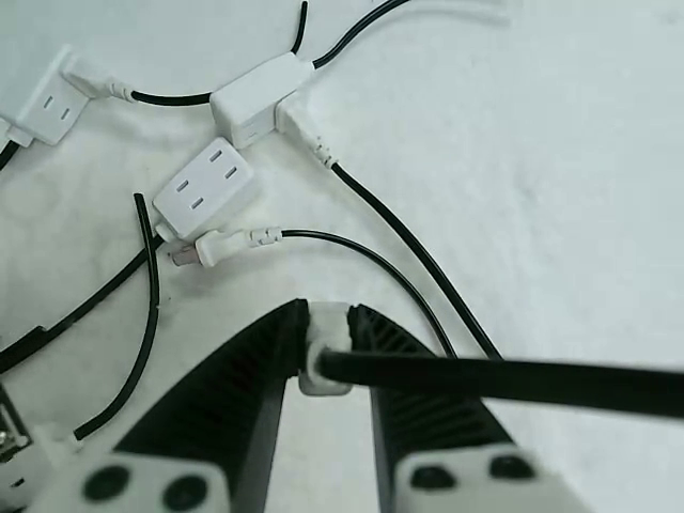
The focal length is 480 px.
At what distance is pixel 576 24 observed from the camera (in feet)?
0.848

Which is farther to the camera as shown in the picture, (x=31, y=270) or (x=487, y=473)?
(x=31, y=270)

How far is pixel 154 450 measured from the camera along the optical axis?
8.3 cm

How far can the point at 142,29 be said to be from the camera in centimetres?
27.7

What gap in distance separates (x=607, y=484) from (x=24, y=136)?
32.5cm

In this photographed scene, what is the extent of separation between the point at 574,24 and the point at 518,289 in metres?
0.148

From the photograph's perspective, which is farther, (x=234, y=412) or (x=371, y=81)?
(x=371, y=81)

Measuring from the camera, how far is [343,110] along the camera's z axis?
0.256 m

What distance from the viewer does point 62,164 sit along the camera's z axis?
0.857 ft

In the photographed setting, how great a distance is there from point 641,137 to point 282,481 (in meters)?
0.240

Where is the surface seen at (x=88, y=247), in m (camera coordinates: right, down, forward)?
(-0.137, -0.005, 0.249)

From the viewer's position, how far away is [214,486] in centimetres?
7.3

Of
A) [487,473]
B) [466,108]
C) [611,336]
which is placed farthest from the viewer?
[466,108]

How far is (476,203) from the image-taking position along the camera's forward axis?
9.46 inches

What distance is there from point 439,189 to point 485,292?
56 mm

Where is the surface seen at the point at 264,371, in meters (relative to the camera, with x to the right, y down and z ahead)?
(-0.020, 0.025, 0.106)

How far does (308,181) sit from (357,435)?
0.415ft

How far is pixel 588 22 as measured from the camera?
258 millimetres

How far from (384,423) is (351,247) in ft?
0.488

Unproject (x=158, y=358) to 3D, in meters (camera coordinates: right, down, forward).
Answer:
(-0.094, 0.049, 0.234)

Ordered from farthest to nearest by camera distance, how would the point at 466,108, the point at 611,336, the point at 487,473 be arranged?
1. the point at 466,108
2. the point at 611,336
3. the point at 487,473

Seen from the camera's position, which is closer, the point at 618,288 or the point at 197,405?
the point at 197,405

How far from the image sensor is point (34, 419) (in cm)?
23.2
